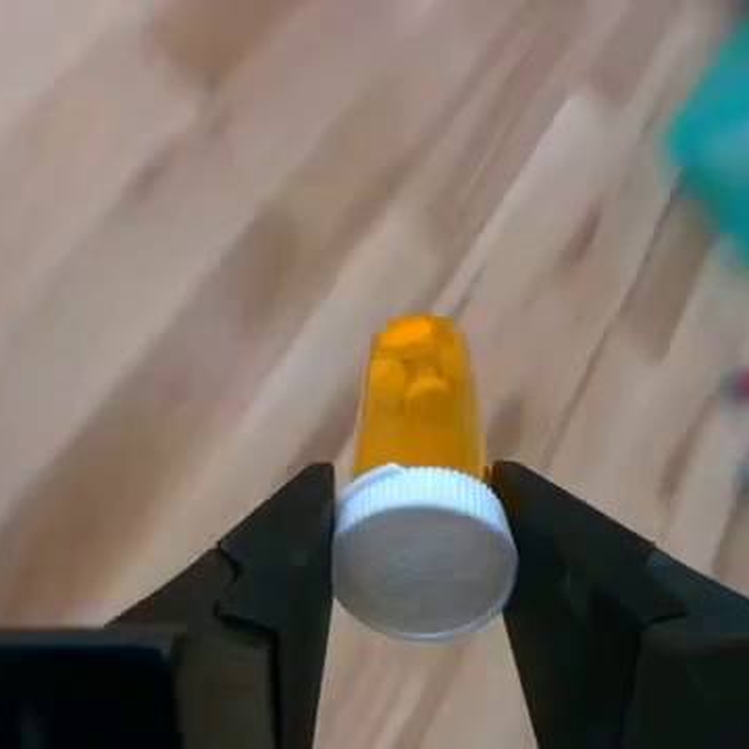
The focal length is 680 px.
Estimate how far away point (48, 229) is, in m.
0.25
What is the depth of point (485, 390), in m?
0.32
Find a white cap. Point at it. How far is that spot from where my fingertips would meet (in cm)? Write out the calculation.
Where the fingertips would meet: at (420, 497), depth ~ 11.0 cm
White cap: at (425, 548), depth ~ 8.7 cm
Ahead = object depth - fingertip depth = 8.7 - 11.0 = -2.3 cm
Right of the fingertips ~ -0.1 cm
Down from the fingertips ~ 0.3 cm
Distance = sqrt(ahead**2 + right**2 + down**2) = sqrt((-2.3)**2 + (-0.1)**2 + 0.3**2) = 2.3 cm
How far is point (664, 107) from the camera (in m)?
0.41
